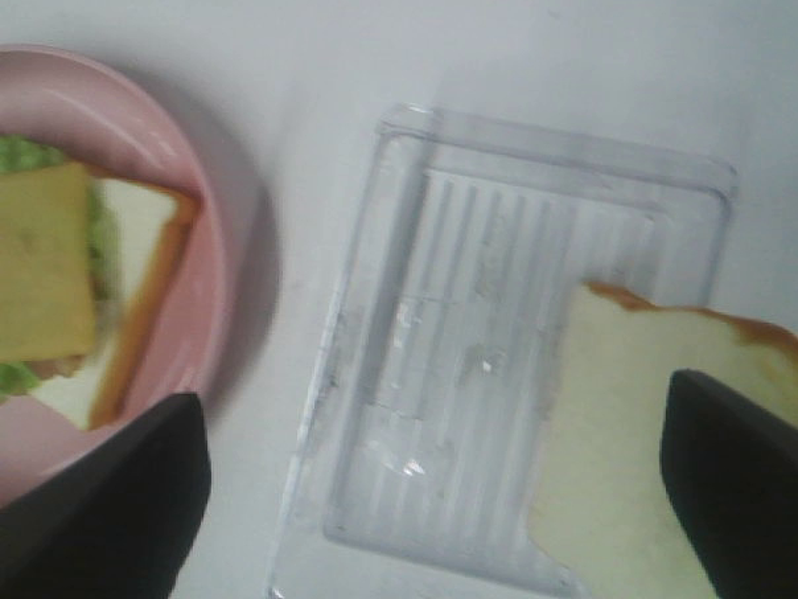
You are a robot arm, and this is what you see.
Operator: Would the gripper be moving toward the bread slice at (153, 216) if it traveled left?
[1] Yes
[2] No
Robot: 1
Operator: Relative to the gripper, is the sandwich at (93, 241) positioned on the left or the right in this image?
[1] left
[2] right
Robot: 1
